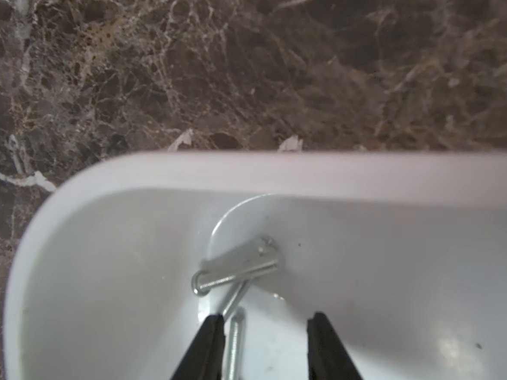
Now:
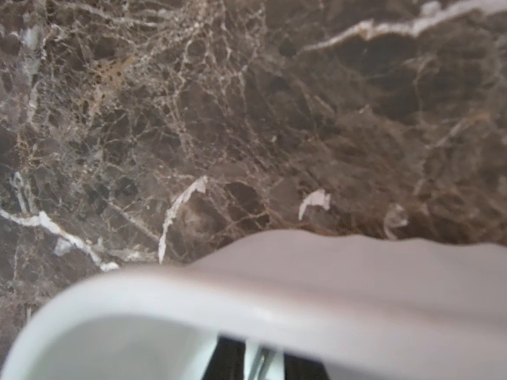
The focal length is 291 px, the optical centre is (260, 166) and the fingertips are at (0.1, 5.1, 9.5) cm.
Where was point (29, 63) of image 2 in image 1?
[21, 27]
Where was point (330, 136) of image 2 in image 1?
[303, 86]
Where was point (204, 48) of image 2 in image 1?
[188, 8]
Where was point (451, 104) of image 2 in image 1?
[406, 53]
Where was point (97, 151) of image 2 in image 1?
[89, 110]
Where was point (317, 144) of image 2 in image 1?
[291, 94]
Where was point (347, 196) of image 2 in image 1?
[317, 140]
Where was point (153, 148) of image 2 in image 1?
[142, 105]
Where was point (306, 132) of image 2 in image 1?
[281, 84]
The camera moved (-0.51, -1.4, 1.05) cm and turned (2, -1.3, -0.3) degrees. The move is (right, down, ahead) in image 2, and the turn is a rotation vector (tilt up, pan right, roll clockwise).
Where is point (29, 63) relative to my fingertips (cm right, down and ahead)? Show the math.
Same point in image 1: (21, 27)
Lens distortion: small, but non-square pixels can throw off triangulation
Depth by eye ≈ 14.4 cm
Right of the camera ≈ -11.4 cm
Down from the camera ≈ -4.8 cm
From the fingertips = (right, down, depth) - fingertips = (-11.4, -4.8, 14.4) - (0.1, 5.1, 9.5) = (-11.5, -9.9, 4.9) cm
If I closed now, would that point be between the fingertips? no
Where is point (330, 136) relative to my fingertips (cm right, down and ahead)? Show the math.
Same point in image 1: (303, 86)
Lens distortion: small, but non-square pixels can throw off triangulation
Depth by eye ≈ 9.4 cm
Right of the camera = (x - centre x) * depth / focal length = (330 - 260) * 9.4 / 291 = 2.3 cm
Down from the camera = (y - centre y) * depth / focal length = (136 - 166) * 9.4 / 291 = -1.0 cm
From the fingertips = (right, down, depth) - fingertips = (2.3, -1.0, 9.4) - (0.1, 5.1, 9.5) = (2.2, -6.1, -0.1) cm
If I closed now, would that point be between the fingertips? no
